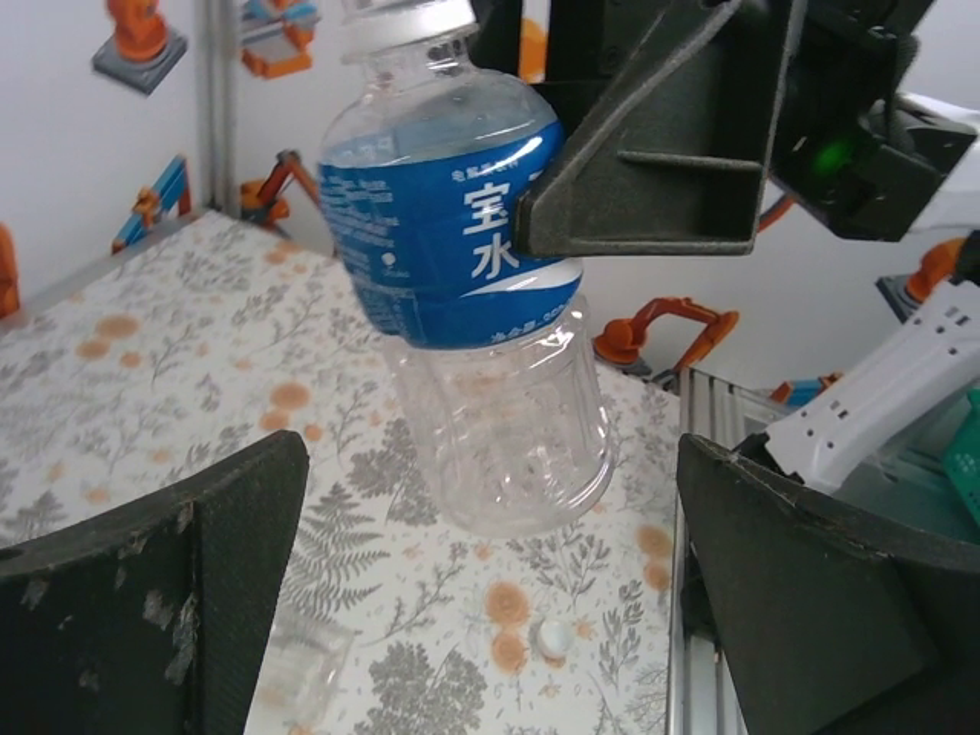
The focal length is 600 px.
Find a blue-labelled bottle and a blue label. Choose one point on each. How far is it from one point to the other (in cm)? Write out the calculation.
Blue-labelled bottle: at (431, 160), depth ≈ 12.8 cm
Blue label: at (420, 230), depth ≈ 13.3 cm
Offset across the image ≈ 1.4 cm
Depth offset = 13.3 - 12.8 = 0.5 cm
Distance = √(offset across the image² + depth offset²) = √(1.4² + 0.5²) = 1.5 cm
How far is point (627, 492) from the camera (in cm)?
64.8
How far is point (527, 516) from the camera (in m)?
0.179
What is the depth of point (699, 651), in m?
0.530
